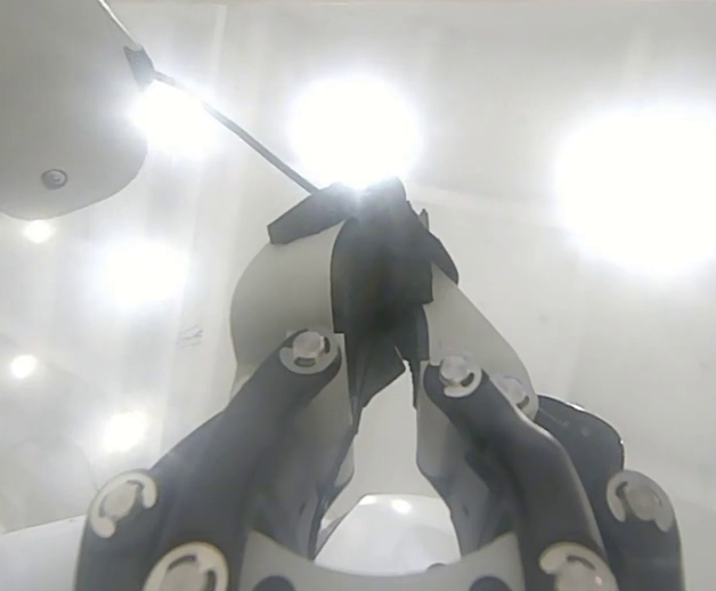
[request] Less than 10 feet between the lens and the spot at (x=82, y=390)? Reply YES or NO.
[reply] NO.
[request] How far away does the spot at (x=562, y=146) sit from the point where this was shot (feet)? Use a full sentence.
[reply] The spot at (x=562, y=146) has a depth from the camera of 15.5 feet.
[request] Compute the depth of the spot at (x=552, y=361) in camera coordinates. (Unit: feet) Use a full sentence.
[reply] Seen from the camera, the spot at (x=552, y=361) lies at a depth of 17.0 feet.
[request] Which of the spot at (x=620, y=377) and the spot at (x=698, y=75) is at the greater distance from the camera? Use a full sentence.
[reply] Of the spot at (x=620, y=377) and the spot at (x=698, y=75), the one farther from the camera is the spot at (x=620, y=377).
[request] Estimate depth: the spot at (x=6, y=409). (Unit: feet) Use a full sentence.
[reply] In camera coordinates, the spot at (x=6, y=409) has a depth of 20.8 feet.
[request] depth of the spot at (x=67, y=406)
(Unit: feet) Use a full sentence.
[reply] In this image, the depth of the spot at (x=67, y=406) is roughly 19.5 feet.
